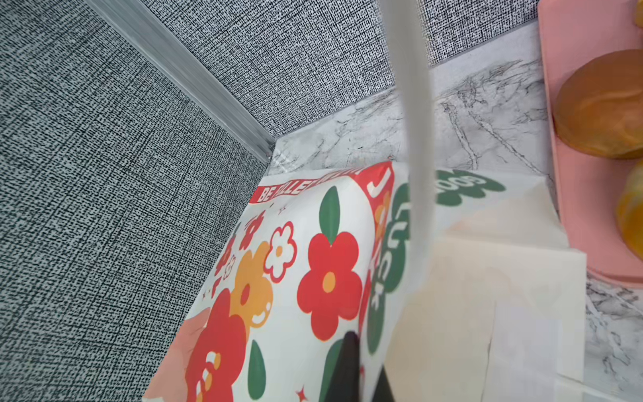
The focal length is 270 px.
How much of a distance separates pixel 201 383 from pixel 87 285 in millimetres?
273

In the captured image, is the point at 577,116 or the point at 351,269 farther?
the point at 577,116

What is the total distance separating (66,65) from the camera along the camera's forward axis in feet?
1.257

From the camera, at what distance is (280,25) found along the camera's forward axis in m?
0.439

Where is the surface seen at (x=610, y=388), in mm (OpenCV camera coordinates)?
(187, 115, 151)

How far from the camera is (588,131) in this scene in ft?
0.649

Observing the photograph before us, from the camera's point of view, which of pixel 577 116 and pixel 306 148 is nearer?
pixel 577 116

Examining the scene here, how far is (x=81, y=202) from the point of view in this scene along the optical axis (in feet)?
1.189

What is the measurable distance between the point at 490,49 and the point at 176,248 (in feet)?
1.770

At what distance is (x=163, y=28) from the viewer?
462 millimetres

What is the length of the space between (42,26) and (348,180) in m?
0.462

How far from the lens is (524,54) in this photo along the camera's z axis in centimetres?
31.3

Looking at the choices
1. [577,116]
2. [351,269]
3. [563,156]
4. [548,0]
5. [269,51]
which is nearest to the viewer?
[351,269]

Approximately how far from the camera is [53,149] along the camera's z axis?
355mm

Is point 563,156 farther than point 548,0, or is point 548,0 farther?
point 548,0

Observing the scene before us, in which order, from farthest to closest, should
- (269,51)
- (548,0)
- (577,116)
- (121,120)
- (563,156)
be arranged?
(269,51)
(121,120)
(548,0)
(563,156)
(577,116)

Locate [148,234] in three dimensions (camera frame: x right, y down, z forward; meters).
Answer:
(-0.239, 0.043, 0.413)

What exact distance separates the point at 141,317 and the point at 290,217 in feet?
1.098

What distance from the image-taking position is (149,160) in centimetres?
43.8

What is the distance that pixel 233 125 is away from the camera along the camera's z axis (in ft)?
1.882

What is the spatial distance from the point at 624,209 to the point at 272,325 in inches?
9.76

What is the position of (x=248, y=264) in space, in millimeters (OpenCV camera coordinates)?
(-43, 36, 172)

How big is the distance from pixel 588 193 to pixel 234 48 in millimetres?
525
